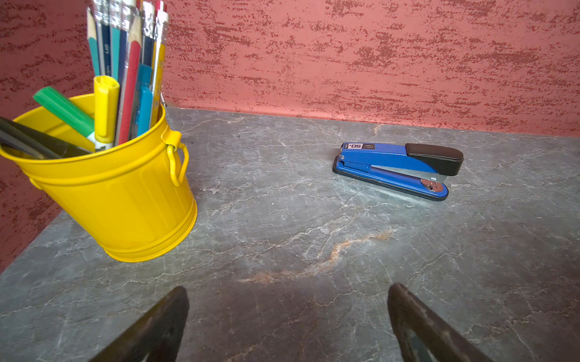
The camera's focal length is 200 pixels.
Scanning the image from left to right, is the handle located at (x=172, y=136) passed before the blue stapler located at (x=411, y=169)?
yes

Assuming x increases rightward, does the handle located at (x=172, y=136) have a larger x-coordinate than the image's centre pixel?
no

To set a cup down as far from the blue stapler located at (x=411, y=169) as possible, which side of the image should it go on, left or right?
left

